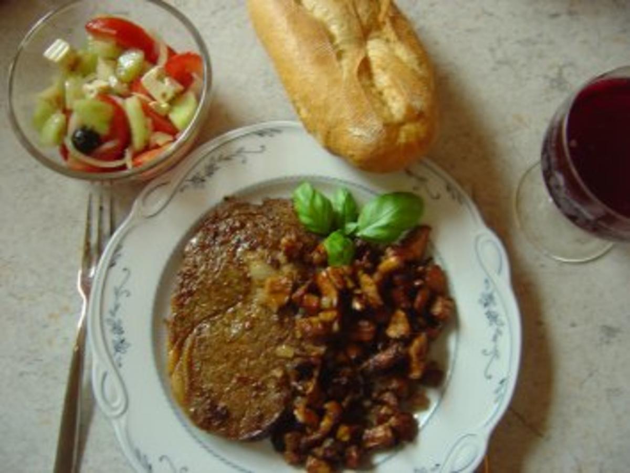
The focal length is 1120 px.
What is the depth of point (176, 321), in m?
0.67
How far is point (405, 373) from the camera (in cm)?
64.8
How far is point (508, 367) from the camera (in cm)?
64.9
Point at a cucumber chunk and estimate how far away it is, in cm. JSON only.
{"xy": [136, 122], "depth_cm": 66.4}
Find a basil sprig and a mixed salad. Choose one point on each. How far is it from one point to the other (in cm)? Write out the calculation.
Basil sprig: at (355, 221), depth ≈ 66.3 cm
Mixed salad: at (117, 97), depth ≈ 67.0 cm
Gap in the image plane ≈ 16.1 cm
Depth gap = 67.0 - 66.3 = 0.7 cm
Total distance = √(gap in the image plane² + depth gap²) = √(16.1² + 0.7²) = 16.1 cm
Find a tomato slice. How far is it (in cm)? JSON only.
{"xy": [123, 35], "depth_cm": 67.7}
